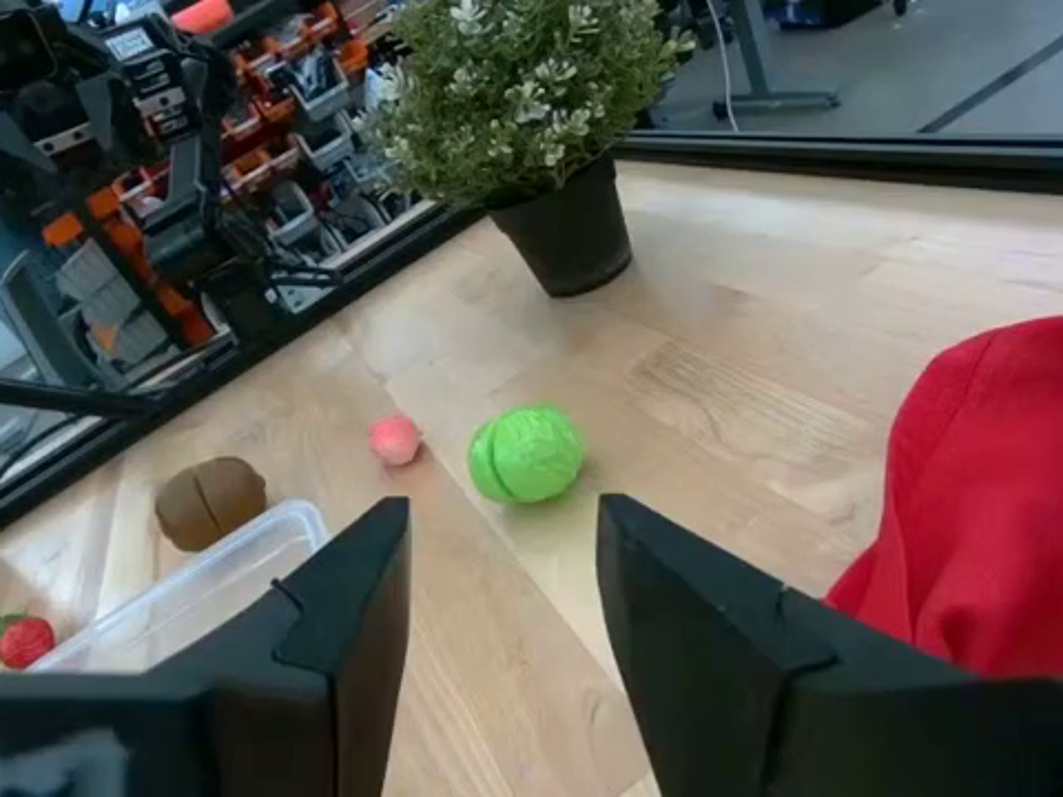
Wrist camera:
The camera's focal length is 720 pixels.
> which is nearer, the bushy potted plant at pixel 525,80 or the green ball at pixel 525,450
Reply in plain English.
Of the bushy potted plant at pixel 525,80 and the green ball at pixel 525,450, the lower depth value goes to the green ball.
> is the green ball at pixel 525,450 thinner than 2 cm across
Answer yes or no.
No
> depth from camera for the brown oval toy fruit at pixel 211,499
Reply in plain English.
The z-distance from the camera to the brown oval toy fruit at pixel 211,499 is 42.6 cm.
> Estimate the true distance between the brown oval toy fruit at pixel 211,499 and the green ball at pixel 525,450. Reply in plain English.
In the real scene, the brown oval toy fruit at pixel 211,499 and the green ball at pixel 525,450 are separated by 20.9 cm, point to point.
